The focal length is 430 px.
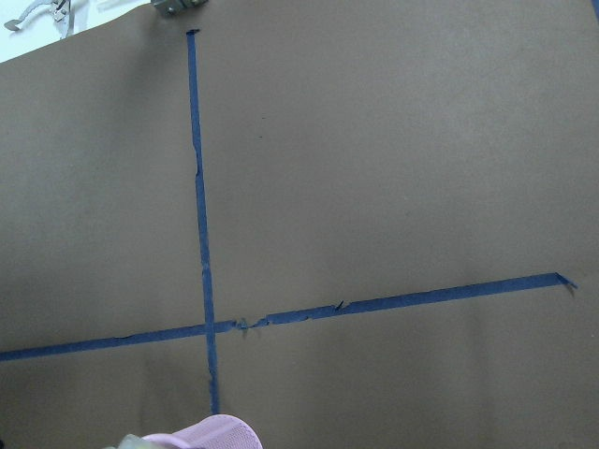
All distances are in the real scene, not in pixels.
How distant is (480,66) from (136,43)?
39.9 cm

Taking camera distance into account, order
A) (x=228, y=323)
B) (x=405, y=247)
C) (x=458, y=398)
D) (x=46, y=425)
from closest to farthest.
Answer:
1. (x=458, y=398)
2. (x=405, y=247)
3. (x=228, y=323)
4. (x=46, y=425)

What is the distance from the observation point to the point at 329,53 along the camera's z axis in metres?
0.447

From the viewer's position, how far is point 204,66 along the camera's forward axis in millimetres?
492

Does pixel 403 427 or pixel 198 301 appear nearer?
pixel 403 427

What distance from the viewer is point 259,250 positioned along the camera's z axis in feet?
1.383

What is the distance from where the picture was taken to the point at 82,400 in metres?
0.443

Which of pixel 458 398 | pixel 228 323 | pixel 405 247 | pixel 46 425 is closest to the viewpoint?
pixel 458 398

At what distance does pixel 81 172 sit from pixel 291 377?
0.344 m

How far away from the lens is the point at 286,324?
15.62 inches

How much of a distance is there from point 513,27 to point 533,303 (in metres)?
0.249

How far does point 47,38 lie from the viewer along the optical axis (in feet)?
2.398

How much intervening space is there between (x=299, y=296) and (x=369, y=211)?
0.333 ft

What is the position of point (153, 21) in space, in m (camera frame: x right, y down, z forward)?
(-0.179, -0.246, 0.528)

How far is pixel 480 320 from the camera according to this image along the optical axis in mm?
350

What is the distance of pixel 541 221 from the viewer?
1.156 ft

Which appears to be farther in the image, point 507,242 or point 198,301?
point 198,301

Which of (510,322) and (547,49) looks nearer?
(510,322)

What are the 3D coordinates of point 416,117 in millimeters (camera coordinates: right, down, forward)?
(108, -99, 404)

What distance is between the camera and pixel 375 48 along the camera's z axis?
0.432 m

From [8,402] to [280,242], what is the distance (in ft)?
1.155

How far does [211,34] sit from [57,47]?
232 mm

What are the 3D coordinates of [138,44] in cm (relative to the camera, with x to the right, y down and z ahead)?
(-19.9, -21.9, 53.0)
